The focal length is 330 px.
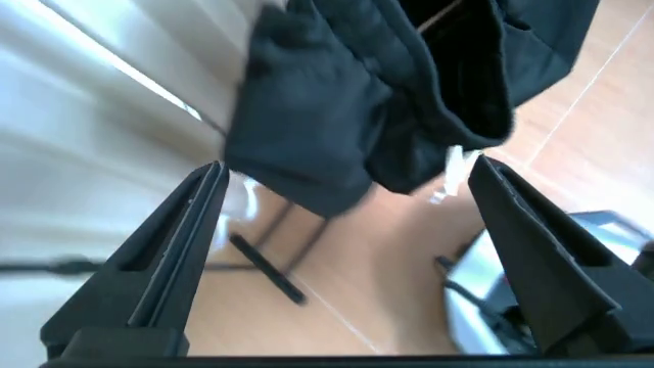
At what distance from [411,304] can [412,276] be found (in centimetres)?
9.7

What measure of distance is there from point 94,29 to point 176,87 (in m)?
0.224

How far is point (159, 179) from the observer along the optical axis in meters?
0.934

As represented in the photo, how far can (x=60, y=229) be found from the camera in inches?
32.19

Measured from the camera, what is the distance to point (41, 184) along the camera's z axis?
721mm

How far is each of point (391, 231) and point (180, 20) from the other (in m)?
0.950

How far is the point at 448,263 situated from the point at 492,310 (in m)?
0.266

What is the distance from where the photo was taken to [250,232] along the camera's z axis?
1.396 metres

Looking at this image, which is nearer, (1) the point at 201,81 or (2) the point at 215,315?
(1) the point at 201,81

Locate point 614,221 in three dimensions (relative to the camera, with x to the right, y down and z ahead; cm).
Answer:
(75.8, 10.5, 85.4)

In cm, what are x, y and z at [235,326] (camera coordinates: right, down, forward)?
(-35.5, 58.0, 131.1)

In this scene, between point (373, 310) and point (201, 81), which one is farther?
point (373, 310)

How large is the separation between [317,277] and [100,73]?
3.123 ft

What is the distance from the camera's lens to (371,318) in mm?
1201

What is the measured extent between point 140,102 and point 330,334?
3.230ft

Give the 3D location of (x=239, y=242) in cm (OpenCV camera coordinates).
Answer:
(-35.4, 25.6, 138.0)

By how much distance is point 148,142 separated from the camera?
84.4cm

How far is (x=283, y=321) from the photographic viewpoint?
126.8cm

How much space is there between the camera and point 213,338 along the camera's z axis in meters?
1.322

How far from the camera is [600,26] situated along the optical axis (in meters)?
1.244

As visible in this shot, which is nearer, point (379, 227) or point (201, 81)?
point (201, 81)
